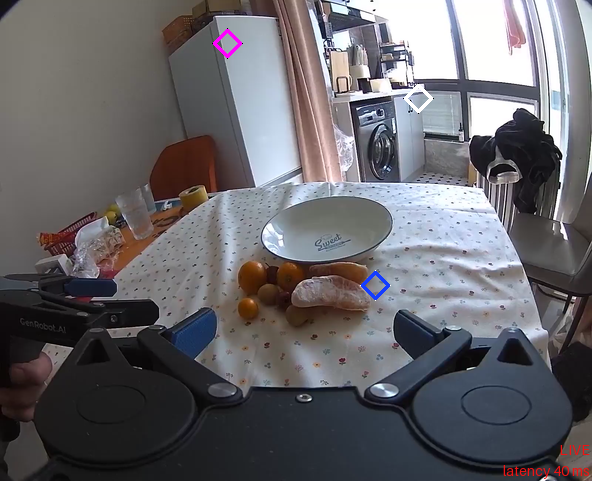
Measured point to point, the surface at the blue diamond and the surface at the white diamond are 2.697 meters apart.
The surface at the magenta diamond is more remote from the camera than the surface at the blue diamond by 0.583 meters.
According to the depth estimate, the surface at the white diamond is 2.313 meters from the camera.
